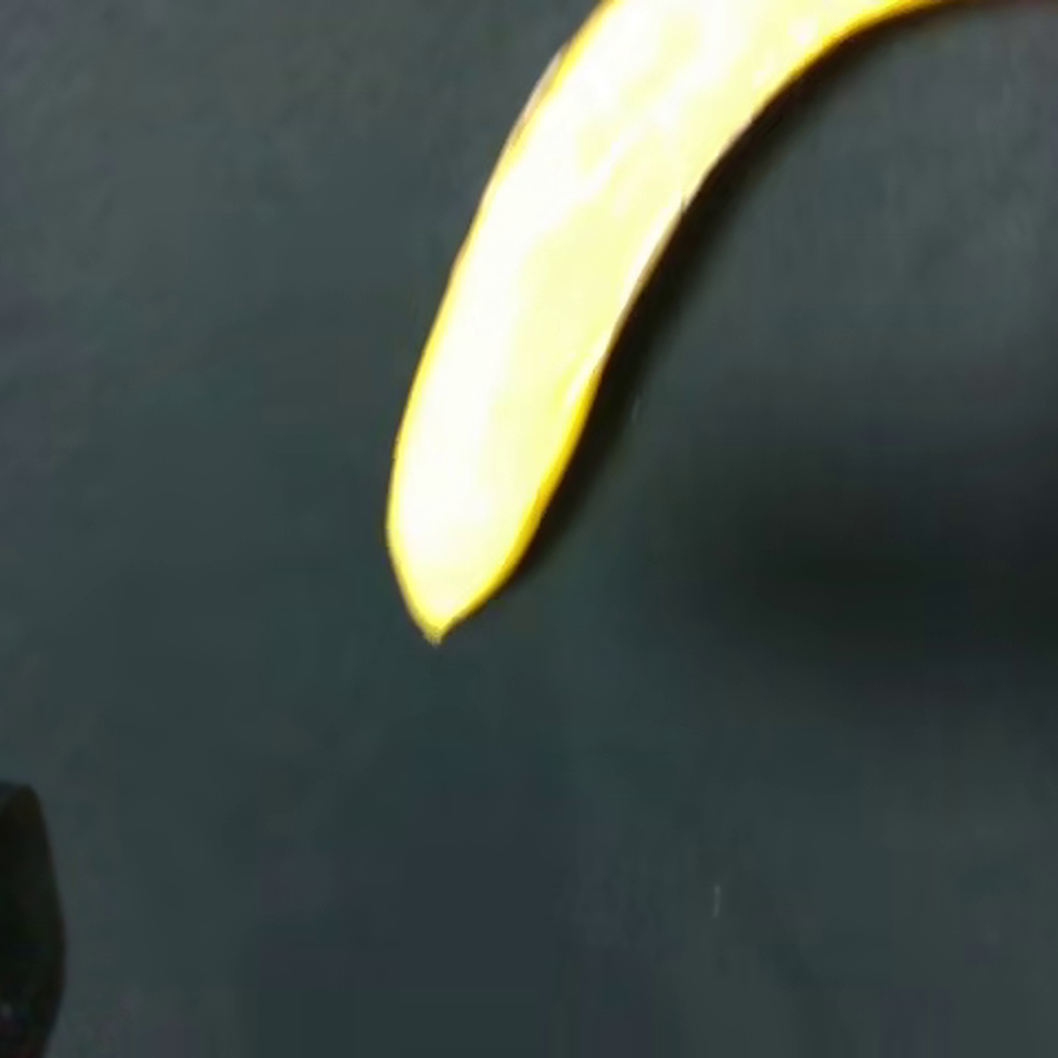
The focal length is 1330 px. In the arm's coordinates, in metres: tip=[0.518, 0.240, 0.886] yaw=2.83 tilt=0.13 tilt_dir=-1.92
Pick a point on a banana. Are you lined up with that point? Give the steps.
Banana: pixel (635, 111)
Going straight down, the gripper lands at: (562, 491)
Error right in the picture: about 0.013 m
Error up in the picture: about 0.070 m
Picture right, in the arm's axes = (cos(yaw), sin(yaw)) = (cos(2.83), sin(2.83)) = (-0.952, 0.307)
Picture up, in the arm's axes = (-sin(yaw), cos(yaw)) = (-0.307, -0.952)
Move = error right * picture right + error up * picture up = 0.013 * (-0.952, 0.307) + 0.070 * (-0.307, -0.952) = (-0.034, -0.063) m
New position = tip + move = (0.518, 0.240) + (-0.034, -0.063) = (0.484, 0.177) m
Length of the move = sqrt((-0.034)^2 + (-0.063)^2) = 0.072 m
Lined up (within 0.02 m)? 0.072 >= 0.02, so no
